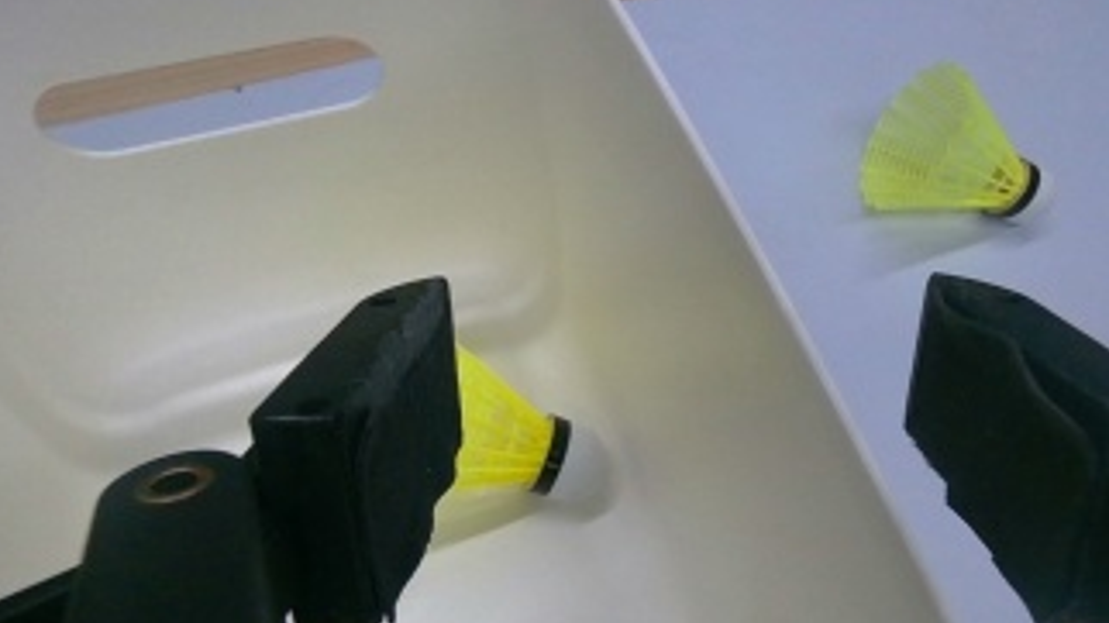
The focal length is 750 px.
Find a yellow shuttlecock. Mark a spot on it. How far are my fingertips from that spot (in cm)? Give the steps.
Where the fingertips would meet: at (666, 325), depth ≈ 10.8 cm
Yellow shuttlecock: at (941, 160), depth ≈ 31.2 cm
Ahead = object depth - fingertip depth = 31.2 - 10.8 = 20.4 cm
Right of the fingertips ≈ 12.4 cm
Down from the fingertips ≈ -7.9 cm
Distance = sqrt(ahead^2 + right^2 + down^2) = sqrt(20.4^2 + 12.4^2 + (-7.9)^2) = 25.1 cm
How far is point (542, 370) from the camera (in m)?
0.28
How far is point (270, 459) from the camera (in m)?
0.07
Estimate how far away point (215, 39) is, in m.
0.18
